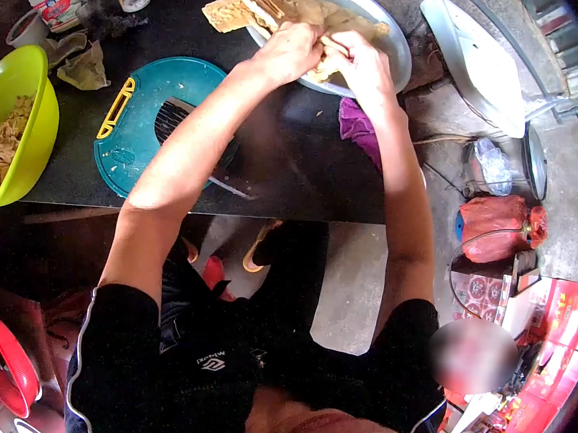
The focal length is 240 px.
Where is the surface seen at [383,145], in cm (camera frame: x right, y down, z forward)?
(12.6, -9.1, 28.9)

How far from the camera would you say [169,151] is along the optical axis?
229 millimetres

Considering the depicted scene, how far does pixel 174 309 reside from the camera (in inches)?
17.77

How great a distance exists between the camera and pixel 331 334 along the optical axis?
1.130 metres

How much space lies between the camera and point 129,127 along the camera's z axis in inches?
13.86

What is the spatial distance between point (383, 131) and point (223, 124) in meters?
0.196

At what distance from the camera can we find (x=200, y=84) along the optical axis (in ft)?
1.281

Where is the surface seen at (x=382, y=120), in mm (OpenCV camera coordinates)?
(121, -119, 271)

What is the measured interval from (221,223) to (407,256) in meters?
0.836

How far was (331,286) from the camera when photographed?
114.5cm

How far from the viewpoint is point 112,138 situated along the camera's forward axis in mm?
341

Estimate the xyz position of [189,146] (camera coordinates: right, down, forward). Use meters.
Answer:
(-0.103, -0.074, 0.231)

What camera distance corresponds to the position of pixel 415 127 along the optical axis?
50.47 inches

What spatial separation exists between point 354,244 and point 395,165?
3.099 feet

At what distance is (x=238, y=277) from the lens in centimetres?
103.1

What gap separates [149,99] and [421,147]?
148.3 centimetres
